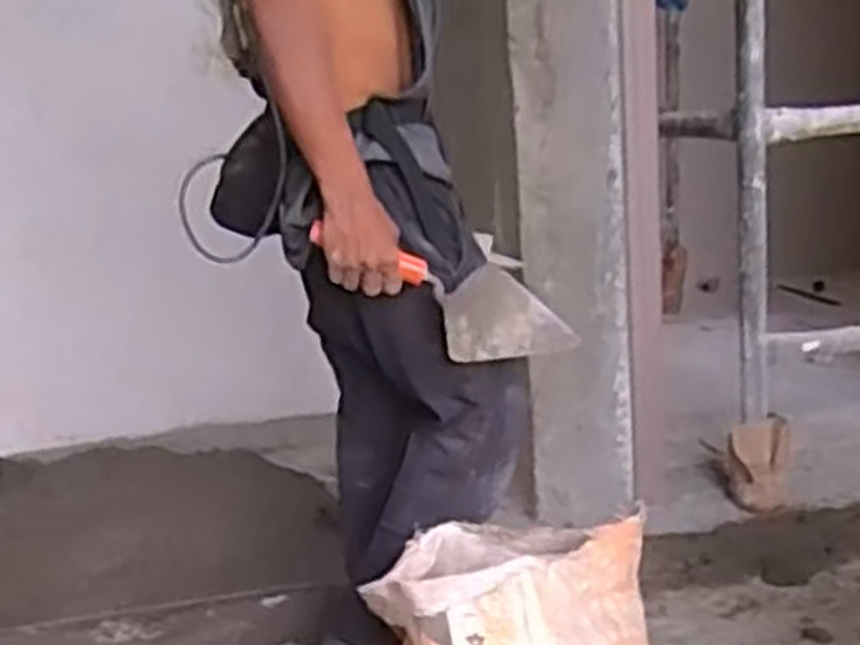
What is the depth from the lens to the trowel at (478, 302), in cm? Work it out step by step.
Edges: (400, 251), (578, 342)
Physical size across the line of sight ≈ 22.5 cm
Apparent size = sqrt((578 - 400)^2 + (342 - 251)^2) = 200 px
Focal length ≈ 1100 px
Distance from the camera = focal length * physical size / apparent size = 1100 * 22.5 / 200 = 123.8 cm
